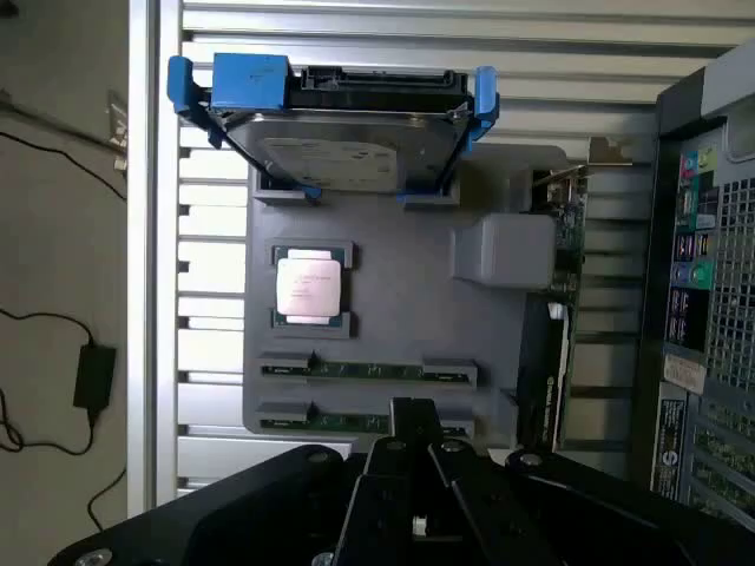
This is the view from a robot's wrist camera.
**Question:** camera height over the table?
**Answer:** 331mm

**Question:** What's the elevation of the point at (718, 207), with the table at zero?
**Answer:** 56mm

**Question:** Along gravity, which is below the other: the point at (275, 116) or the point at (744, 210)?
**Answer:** the point at (744, 210)

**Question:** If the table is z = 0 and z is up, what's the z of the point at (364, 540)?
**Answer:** 262mm

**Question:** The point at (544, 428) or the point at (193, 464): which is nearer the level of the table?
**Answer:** the point at (193, 464)

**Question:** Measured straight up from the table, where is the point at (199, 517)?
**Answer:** 254mm

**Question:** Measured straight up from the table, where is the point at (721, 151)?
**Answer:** 51mm

